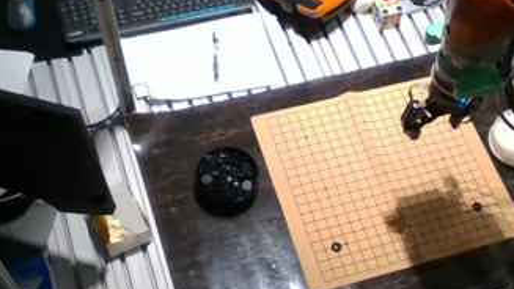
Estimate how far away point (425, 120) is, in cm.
126.9
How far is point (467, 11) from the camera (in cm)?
99.0
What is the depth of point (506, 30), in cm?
100.4
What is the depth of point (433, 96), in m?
1.222
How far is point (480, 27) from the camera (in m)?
1.001
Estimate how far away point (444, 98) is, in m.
1.200
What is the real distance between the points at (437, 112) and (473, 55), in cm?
19.3
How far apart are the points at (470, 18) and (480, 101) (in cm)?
30.2
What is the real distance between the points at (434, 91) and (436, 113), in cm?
5.4
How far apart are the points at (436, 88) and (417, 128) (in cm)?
10.1
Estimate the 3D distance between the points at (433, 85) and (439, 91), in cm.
2.2
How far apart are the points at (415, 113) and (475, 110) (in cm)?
13.5
